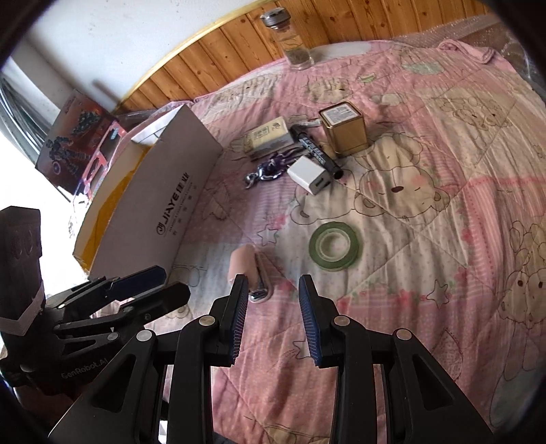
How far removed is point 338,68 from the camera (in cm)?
36.9

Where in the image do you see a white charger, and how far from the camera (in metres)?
[311, 175], 0.231 metres

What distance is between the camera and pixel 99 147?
0.687 m

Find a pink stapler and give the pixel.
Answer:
(247, 270)

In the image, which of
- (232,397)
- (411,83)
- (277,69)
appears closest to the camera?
(232,397)

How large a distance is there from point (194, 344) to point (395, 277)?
167 mm

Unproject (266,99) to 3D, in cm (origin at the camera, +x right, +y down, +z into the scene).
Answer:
(-0.8, -28.6, 41.3)

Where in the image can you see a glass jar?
(290, 41)

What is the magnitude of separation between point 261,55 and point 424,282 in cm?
69.1

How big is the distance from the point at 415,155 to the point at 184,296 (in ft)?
0.920

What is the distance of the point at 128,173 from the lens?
40.8cm

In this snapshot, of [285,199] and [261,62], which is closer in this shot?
[285,199]

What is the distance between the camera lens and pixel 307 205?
0.780 feet

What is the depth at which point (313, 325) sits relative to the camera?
0.080 metres

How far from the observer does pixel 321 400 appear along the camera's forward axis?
13.2 centimetres

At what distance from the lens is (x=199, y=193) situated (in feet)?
1.128

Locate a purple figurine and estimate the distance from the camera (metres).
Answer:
(270, 169), 0.281 metres

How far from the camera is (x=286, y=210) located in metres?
0.248

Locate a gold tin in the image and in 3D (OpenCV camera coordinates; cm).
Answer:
[345, 128], at (8.7, -11.3, 21.4)

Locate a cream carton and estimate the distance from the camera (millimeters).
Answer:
(270, 137), 291 millimeters

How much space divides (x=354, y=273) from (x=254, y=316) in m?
0.108

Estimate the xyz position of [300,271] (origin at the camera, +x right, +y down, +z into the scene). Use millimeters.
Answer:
(30, 45, 204)
